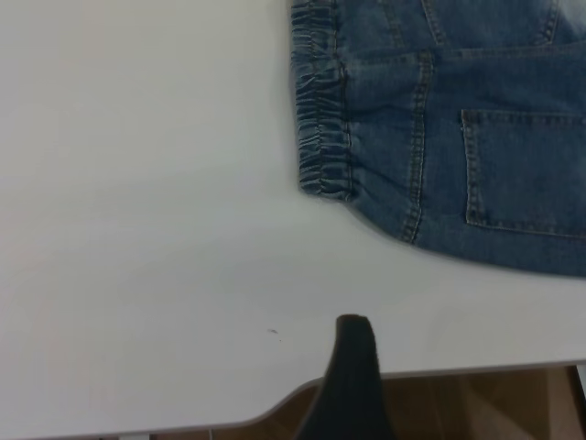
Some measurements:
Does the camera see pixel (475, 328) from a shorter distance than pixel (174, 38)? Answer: Yes
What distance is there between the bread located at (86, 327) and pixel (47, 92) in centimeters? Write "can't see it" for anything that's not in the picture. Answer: can't see it
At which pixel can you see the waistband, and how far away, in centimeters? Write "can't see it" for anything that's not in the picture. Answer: (323, 119), 40.5 centimeters
